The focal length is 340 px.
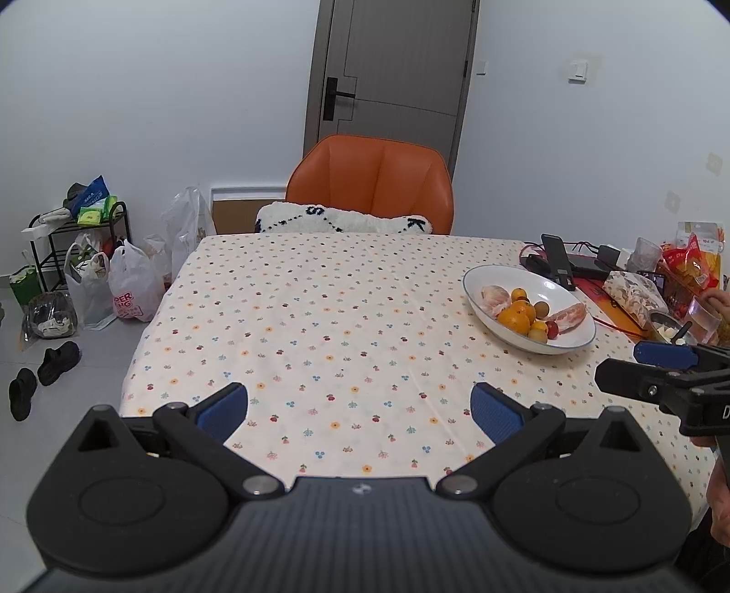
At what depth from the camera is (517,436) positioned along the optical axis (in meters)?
0.075

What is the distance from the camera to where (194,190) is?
1416 mm

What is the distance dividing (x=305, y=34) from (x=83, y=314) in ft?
5.809

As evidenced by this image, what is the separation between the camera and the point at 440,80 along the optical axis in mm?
1547

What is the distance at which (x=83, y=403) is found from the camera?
0.975m

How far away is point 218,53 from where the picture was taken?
3.991ft

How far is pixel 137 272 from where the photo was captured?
1.246 m

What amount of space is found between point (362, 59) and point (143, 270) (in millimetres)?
1474

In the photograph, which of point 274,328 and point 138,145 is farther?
point 138,145

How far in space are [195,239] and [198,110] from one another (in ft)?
2.211

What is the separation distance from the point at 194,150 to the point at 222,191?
28.2 cm

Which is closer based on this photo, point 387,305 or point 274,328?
point 274,328

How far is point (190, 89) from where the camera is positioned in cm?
128.3

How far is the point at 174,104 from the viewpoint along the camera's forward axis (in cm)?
129.9

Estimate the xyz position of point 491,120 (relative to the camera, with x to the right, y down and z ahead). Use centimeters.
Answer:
(66.6, -94.8, 146.4)

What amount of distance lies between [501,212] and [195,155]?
156.2 centimetres

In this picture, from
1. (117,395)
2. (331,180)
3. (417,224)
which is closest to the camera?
(417,224)

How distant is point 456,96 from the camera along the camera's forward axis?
1.615m

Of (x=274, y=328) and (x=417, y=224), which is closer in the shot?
(x=274, y=328)

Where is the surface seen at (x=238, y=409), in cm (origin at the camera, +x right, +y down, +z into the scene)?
(-4.8, 4.1, 12.4)

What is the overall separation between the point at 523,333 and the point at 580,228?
96.3 cm

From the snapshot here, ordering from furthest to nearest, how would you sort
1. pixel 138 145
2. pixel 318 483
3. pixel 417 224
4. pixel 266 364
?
pixel 138 145 → pixel 417 224 → pixel 266 364 → pixel 318 483

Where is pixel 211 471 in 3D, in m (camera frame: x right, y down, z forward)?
(-0.032, 0.036, 0.061)
